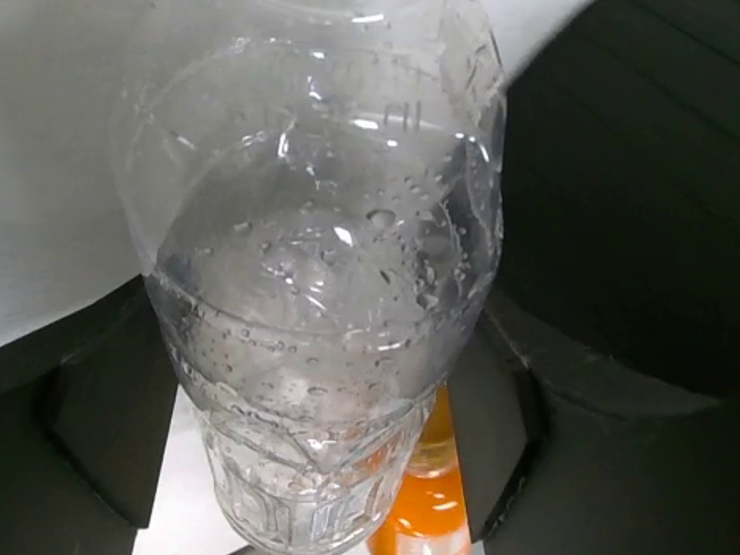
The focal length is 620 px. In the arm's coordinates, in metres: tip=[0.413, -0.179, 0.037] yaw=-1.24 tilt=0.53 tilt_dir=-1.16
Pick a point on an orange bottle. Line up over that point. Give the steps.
Orange bottle: at (422, 538)
Where the gripper would land: (312, 272)
Gap right in the image ≈ 0.038 m
Gap up in the image ≈ -0.220 m
Image right, in the arm's axes = (cos(yaw), sin(yaw)) = (cos(-1.24), sin(-1.24)) = (0.325, -0.946)
Image up, in the arm's axes = (-sin(yaw), cos(yaw)) = (0.946, 0.325)
Move = gap right × image right + gap up × image up = 0.038 × (0.325, -0.946) + (-0.220) × (0.946, 0.325) = (-0.196, -0.107) m
Target = tip + move = (0.413, -0.179) + (-0.196, -0.107) = (0.217, -0.286) m
Length of the move = √((-0.196)² + (-0.107)²) = 0.223 m
Already lined up (within 0.02 m)? 0.223 ≥ 0.02, so no
